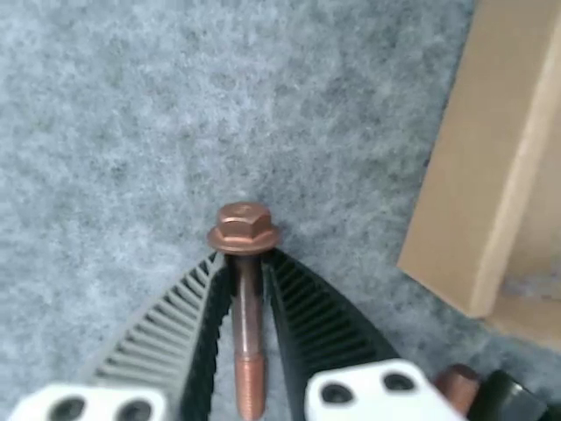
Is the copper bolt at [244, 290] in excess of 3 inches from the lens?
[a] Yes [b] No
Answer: a
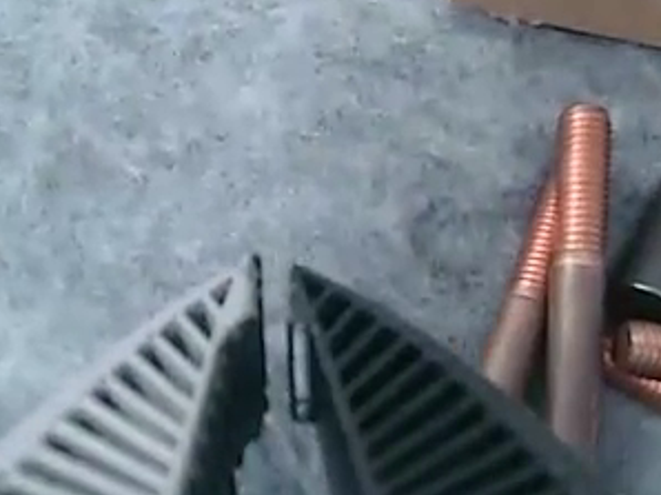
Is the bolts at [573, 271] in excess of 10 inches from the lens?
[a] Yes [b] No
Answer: b
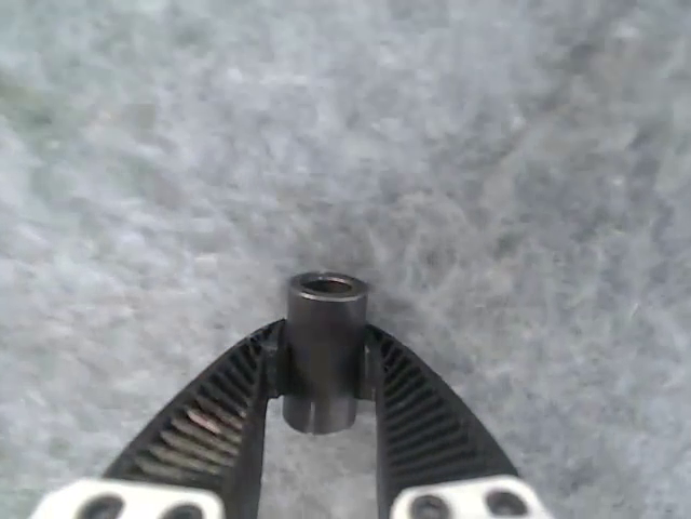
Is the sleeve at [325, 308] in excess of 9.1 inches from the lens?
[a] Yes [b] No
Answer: b
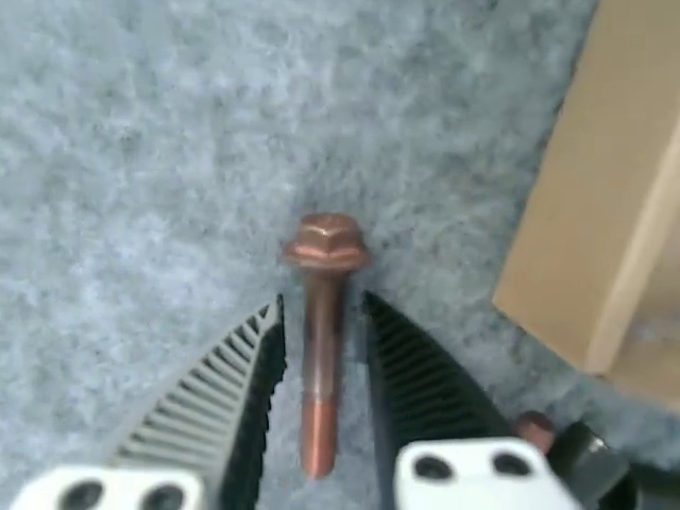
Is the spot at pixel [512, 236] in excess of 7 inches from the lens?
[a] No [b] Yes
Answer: a
